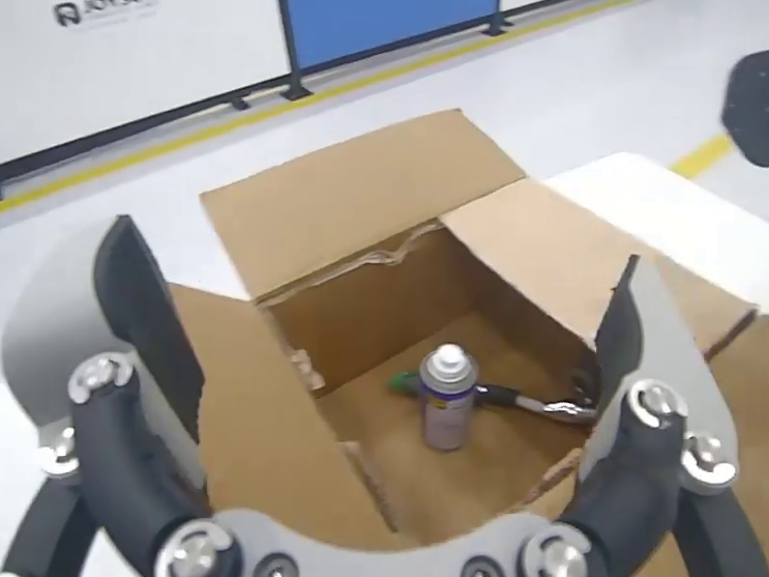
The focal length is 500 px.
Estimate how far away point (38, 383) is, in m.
0.076
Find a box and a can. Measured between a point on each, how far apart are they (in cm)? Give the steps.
Box: at (408, 237), depth ≈ 45.3 cm
Can: at (449, 370), depth ≈ 38.7 cm
Difference across the image ≈ 10.7 cm
Depth difference = 45.3 - 38.7 = 6.6 cm
Straight-line distance = √(difference across the image² + depth difference²) = √(10.7² + 6.6²) = 12.6 cm
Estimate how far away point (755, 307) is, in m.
0.352
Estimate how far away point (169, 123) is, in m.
2.451
